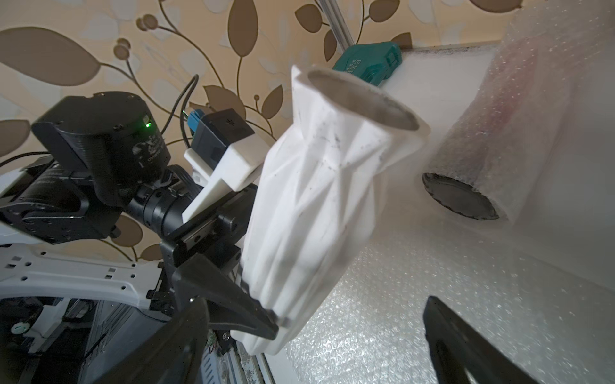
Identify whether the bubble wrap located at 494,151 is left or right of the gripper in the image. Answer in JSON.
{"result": "right"}
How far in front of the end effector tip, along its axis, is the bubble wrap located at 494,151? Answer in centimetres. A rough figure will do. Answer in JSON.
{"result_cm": 18}
